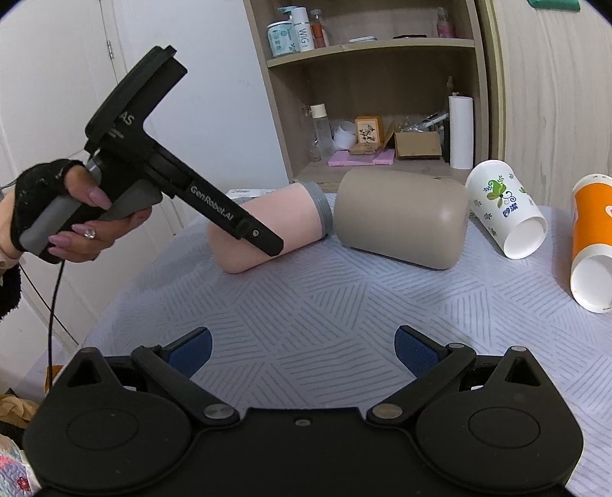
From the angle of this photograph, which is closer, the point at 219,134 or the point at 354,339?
the point at 354,339

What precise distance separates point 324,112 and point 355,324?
694mm

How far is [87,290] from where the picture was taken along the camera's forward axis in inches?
38.32

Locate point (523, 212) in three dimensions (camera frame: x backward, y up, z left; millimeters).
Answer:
(-186, 46, -189)

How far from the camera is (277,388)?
171 mm

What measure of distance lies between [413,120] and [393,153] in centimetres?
16.7

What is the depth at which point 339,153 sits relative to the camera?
755 mm

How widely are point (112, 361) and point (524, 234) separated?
0.294 meters

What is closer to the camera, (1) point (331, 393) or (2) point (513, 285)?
(1) point (331, 393)

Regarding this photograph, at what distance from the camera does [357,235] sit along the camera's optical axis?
238mm

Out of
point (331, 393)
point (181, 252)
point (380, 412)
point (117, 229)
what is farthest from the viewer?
point (181, 252)

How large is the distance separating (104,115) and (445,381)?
20.7 cm

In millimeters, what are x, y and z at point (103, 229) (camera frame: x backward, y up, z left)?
(-181, 29, 152)

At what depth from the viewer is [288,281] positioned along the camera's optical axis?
25.2cm

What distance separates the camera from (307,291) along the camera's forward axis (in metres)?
0.238

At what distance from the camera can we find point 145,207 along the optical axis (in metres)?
0.198

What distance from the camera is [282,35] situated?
1.612 feet

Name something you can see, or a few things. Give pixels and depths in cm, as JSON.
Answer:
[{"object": "pink cup", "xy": [283, 221], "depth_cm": 26.2}, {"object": "tablecloth", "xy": [325, 298], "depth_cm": 22.9}]
